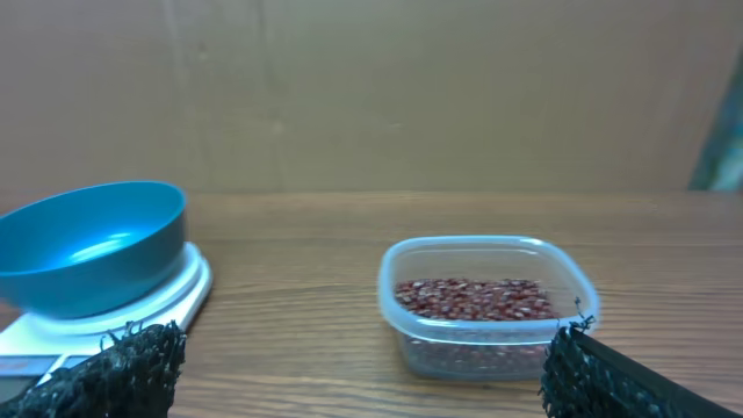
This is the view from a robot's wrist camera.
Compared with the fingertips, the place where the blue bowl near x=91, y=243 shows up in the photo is higher.
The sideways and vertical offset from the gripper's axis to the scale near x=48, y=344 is 26.7 centimetres left and 16.1 centimetres down.
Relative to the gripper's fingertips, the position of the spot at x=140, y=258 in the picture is higher.
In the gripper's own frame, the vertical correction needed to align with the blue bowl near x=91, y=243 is 13.0 centimetres down.
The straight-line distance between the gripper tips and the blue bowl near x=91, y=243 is 42.5 centimetres.
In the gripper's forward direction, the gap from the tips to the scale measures 16.1 centimetres.
